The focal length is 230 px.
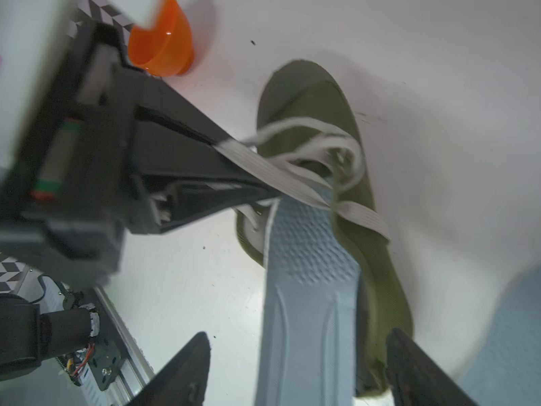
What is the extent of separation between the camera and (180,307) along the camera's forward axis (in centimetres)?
30.7

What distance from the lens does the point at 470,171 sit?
18.8cm

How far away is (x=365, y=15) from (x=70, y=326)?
0.56m

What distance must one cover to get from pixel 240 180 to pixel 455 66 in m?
0.23

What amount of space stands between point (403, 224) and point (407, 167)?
50 mm

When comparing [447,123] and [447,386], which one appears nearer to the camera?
[447,386]

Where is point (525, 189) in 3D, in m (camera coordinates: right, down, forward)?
(0.198, -0.010, 0.171)

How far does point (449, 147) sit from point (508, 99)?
0.177ft

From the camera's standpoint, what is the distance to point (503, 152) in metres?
0.18

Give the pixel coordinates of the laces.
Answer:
(358, 215)

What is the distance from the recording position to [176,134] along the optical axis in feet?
0.33

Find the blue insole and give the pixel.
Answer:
(309, 298)

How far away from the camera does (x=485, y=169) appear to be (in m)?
0.18

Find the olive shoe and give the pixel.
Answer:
(312,105)

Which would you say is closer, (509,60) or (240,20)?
(509,60)

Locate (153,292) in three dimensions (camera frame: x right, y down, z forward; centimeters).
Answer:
(-17.2, 12.3, 33.5)

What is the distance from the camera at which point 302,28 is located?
287mm

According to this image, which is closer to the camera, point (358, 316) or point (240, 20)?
point (358, 316)

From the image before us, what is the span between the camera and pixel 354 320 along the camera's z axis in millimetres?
142

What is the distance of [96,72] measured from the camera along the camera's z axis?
0.319ft
